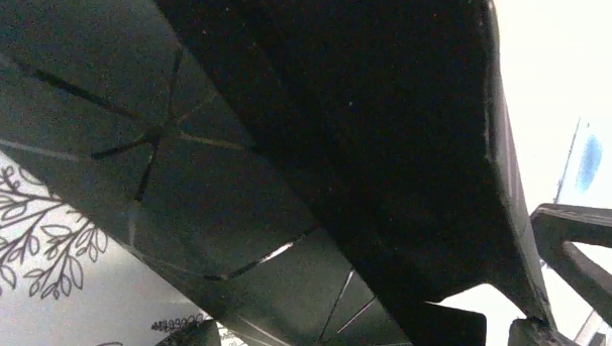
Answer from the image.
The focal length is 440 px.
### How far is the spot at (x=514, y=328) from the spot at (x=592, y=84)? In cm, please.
36.6 cm.

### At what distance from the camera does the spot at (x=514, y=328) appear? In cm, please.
8.5 cm.

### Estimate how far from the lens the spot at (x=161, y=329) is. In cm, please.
9.3 cm.

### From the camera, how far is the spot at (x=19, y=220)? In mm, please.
75 mm.

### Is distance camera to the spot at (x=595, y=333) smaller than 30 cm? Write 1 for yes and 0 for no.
0

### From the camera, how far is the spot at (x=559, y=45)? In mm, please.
283 mm.

